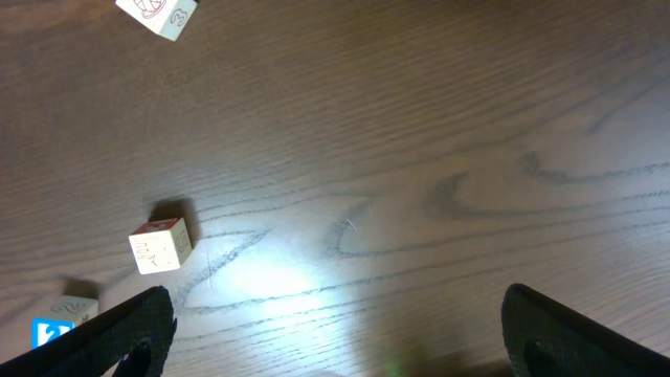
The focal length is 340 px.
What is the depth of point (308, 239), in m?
0.275
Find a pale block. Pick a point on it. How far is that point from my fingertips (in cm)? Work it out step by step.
Where the fingertips would meet: pixel (331, 312), depth ≈ 9.5 cm
Pale block: pixel (159, 240), depth ≈ 23.7 cm
Forward = object depth - fingertip depth = 23.7 - 9.5 = 14.2 cm
Right of the fingertips ≈ -12.0 cm
Down from the fingertips ≈ 0.2 cm
Total distance = √(forward² + right² + down²) = √(14.2² + (-12.0)² + 0.2²) = 18.6 cm
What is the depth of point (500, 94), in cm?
25.6
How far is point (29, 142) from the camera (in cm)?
24.7
